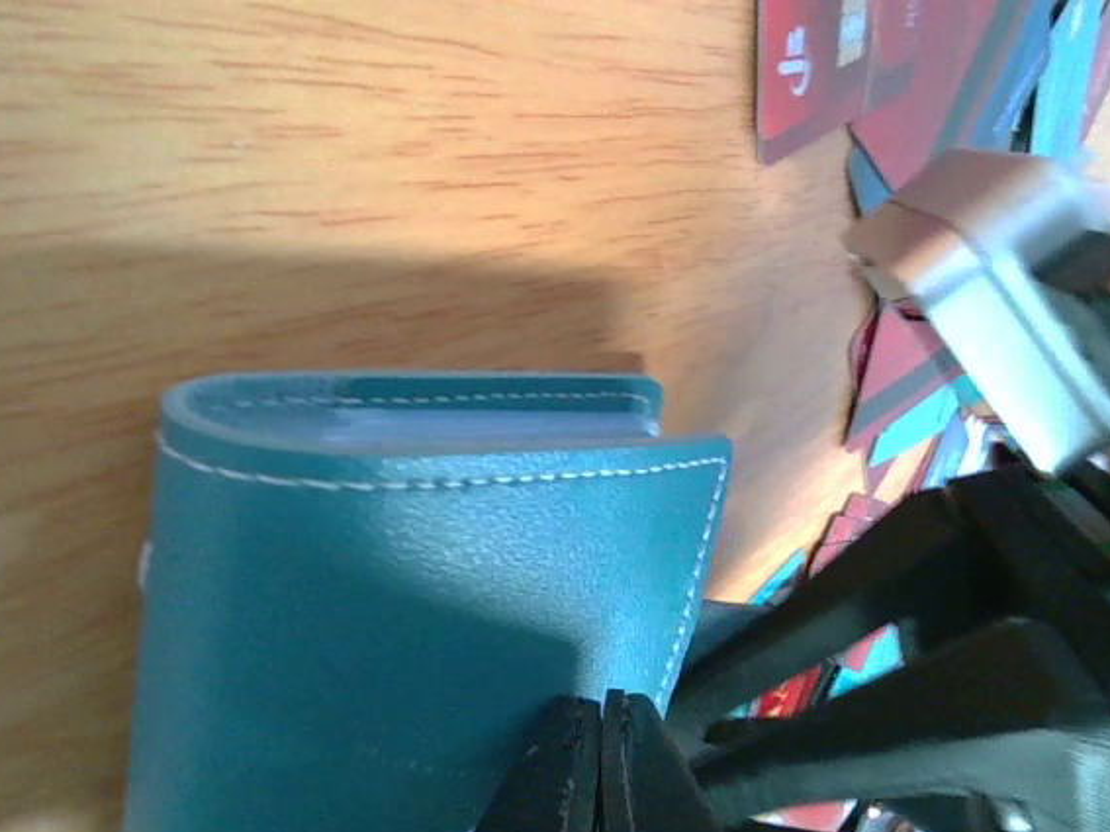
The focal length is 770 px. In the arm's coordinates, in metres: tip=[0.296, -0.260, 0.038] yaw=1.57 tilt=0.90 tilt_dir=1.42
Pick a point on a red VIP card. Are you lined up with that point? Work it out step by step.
Red VIP card: pixel (829, 67)
Where the gripper would land if lowered straight down: (578, 721)
Error right in the picture ≈ 0.090 m
Error up in the picture ≈ 0.067 m
Picture right, in the arm's axes = (cos(yaw), sin(yaw)) = (cos(1.57), sin(1.57)) = (0.001, 1.000)
Picture up, in the arm's axes = (-sin(yaw), cos(yaw)) = (-1.000, 0.001)
Move = error right × picture right + error up × picture up = 0.090 × (0.001, 1.000) + 0.067 × (-1.000, 0.001) = (-0.067, 0.090) m
Goal = tip + move = (0.296, -0.260) + (-0.067, 0.090) = (0.229, -0.170) m
Distance to move = √((-0.067)² + 0.090²) = 0.112 m
Lined up (within 0.02 m)? 0.112 ≥ 0.02, so no
